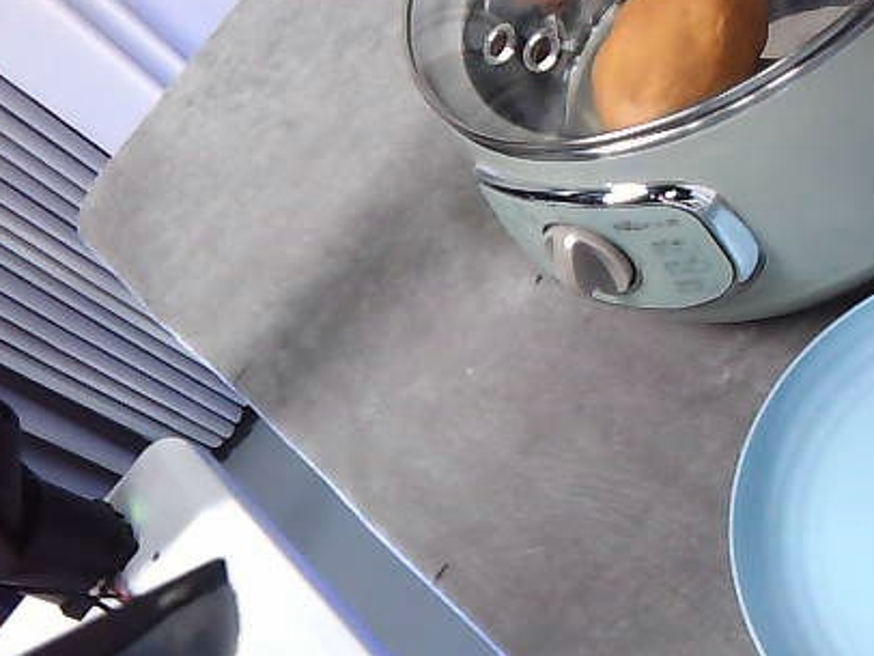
* **the potato at x=679, y=35 left/right from fingers (inches; positive means left):** -1.6
* **measured depth of the potato at x=679, y=35 (inches):** 15.1
* **the potato at x=679, y=35 height off gripper centerline, wrist view (inches; positive means up):** 2.6
